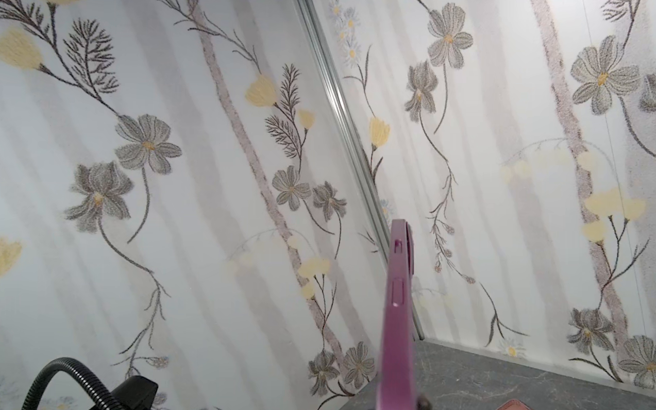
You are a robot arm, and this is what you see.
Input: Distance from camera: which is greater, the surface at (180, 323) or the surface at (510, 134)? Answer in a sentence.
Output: The surface at (180, 323) is more distant.
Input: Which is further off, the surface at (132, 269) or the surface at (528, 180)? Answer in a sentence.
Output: The farther one is the surface at (132, 269).
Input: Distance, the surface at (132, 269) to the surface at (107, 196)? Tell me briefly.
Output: Somewhere around 0.132 m.
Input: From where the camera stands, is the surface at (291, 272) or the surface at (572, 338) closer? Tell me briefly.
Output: The surface at (572, 338), I think.
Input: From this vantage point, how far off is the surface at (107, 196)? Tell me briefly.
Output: About 0.737 m.
